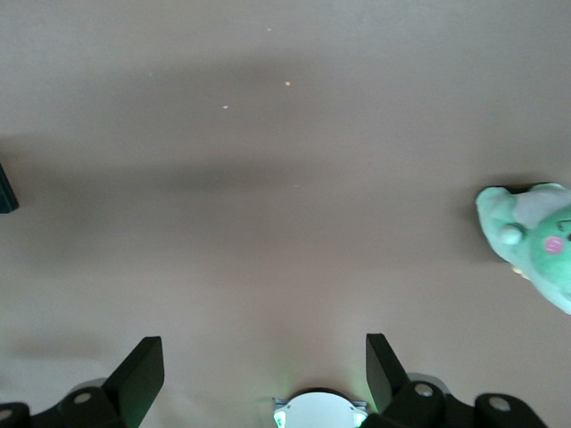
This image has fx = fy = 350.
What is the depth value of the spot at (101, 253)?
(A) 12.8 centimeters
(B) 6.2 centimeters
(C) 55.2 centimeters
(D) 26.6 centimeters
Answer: C
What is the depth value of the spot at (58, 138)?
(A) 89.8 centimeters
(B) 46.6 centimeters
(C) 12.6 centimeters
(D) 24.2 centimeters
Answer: B
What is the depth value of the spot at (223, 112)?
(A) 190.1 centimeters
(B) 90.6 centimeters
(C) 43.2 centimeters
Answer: C
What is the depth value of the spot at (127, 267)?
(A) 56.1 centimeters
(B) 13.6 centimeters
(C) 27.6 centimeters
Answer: A
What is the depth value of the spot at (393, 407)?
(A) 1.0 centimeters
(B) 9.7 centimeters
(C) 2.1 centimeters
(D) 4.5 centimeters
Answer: B
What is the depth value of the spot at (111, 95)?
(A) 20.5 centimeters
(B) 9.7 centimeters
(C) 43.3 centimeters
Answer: C
